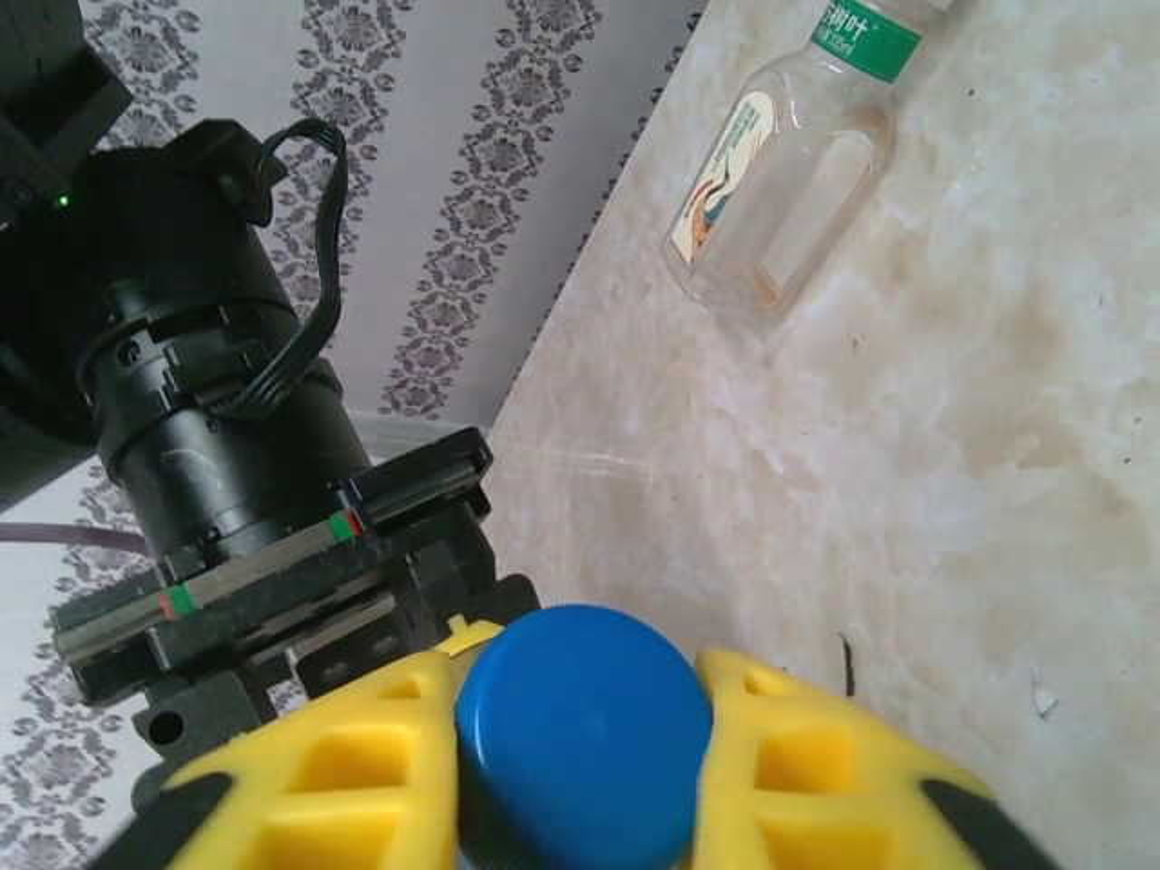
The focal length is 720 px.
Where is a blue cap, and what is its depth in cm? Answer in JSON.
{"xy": [582, 711], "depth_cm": 7.2}
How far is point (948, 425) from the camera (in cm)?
26.6
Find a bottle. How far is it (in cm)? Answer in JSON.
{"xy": [800, 154], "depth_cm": 30.0}
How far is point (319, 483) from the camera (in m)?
0.17
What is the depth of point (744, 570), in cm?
36.3
